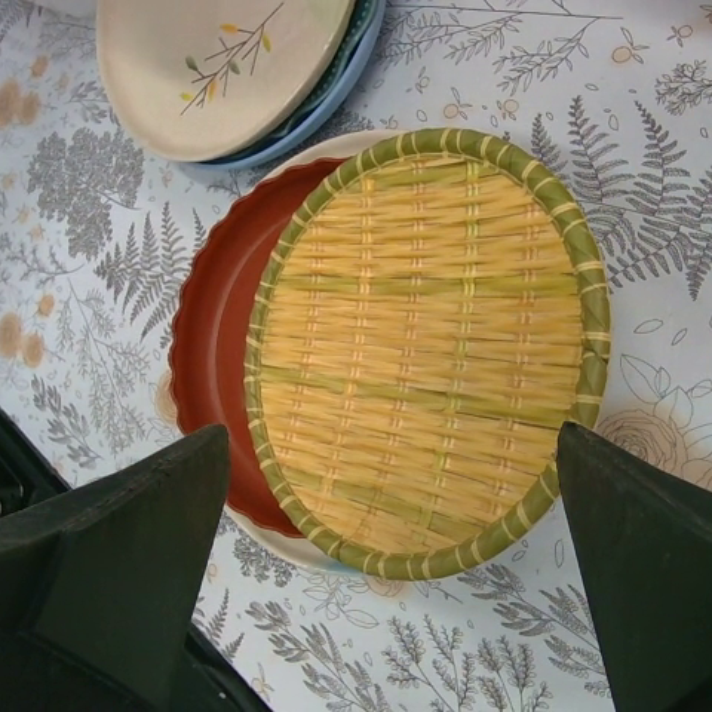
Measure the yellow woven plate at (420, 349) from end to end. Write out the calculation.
Physical span ≈ 17.1 cm
Edges: (355, 567), (498, 138)
Span in the image = √((498 − 355)² + (567 − 138)²) = 452 px
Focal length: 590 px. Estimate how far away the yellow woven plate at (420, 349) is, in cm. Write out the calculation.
Distance from the camera = focal length × physical span ÷ span in the image = 590 × 17.1 ÷ 452 = 22.3 cm
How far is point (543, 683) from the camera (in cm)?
26.7
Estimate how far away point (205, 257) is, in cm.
30.2
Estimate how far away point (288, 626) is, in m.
0.34
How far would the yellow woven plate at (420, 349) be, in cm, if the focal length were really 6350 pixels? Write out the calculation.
Distance from the camera = focal length × physical span ÷ span in the image = 6350 × 17.1 ÷ 452 = 240.2 cm
